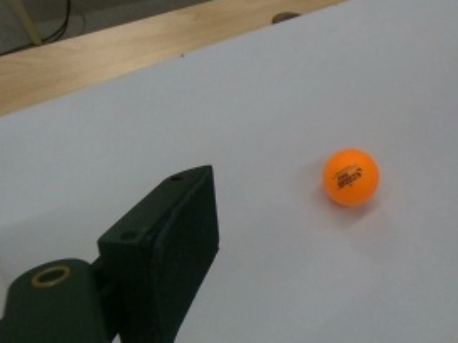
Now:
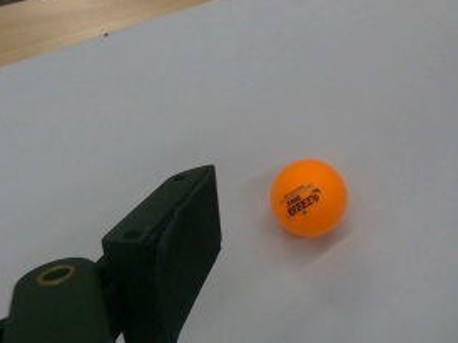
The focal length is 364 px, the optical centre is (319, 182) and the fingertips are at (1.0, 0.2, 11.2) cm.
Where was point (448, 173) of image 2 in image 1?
[455, 166]
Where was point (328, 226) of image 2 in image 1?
[364, 199]
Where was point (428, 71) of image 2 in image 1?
[435, 86]
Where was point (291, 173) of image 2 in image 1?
[340, 157]
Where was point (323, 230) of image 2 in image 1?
[360, 201]
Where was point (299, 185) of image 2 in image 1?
[346, 165]
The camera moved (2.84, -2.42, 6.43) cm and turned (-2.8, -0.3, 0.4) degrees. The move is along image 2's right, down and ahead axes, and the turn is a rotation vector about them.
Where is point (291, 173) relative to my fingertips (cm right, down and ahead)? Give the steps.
Same point in image 1: (340, 157)
Lens distortion: small
Without the rotation = (340, 157) rotated by (2.8, 0.3, -0.4) degrees = (342, 139)
Shift in x = 342 − 291 = 51 px
Pixels from centre = 342 − 319 = 23 px
Depth = (focal length × move right − pixels from centre × move ahead) / shift = (364 × 2.84 − 23 × 6.43) / 51 = (1033.76 − 147.89) / 51 = 885.87 / 51 = 17.4 cm
Right of the camera = (x − centre x) × depth / focal length = (291 − 319) × 17.4 / 364 = -1.3 cm
Down from the camera = (y − centre y) × depth / focal length = (173 − 182) × 17.4 / 364 = -0.4 cm
From the fingertips = (right, down, depth) − fingertips = (-1.3, -0.4, 17.4) − (1.0, 0.2, 11.2) = (-2.3, -0.6, 6.2) cm
If I closed now, would that point be between the fingertips? no
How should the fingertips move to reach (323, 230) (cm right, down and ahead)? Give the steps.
Same point in image 1: (360, 201)
Lens distortion: small
Without the rotation = (360, 201) rotated by (2.8, 0.3, -0.4) degrees = (362, 183)
Shift in y = 183 − 230 = -47 px
Pixels from centre = 183 − 182 = 1 px
Depth = (focal length × move down − pixels from centre × move ahead) / shift = (364 × (-2.42) − 1 × 6.43) / (-47) = (-880.88 − 6.43) / (-47) = -887.31 / (-47) = 18.9 cm
Right of the camera = (x − centre x) × depth / focal length = (323 − 319) × 18.9 / 364 = 0.2 cm
Down from the camera = (y − centre y) × depth / focal length = (230 − 182) × 18.9 / 364 = 2.5 cm
From the fingertips = (right, down, depth) − fingertips = (0.2, 2.5, 18.9) − (1.0, 0.2, 11.2) = (-0.8, 2.3, 7.7) cm
If I closed now, would that point be between the fingertips? no
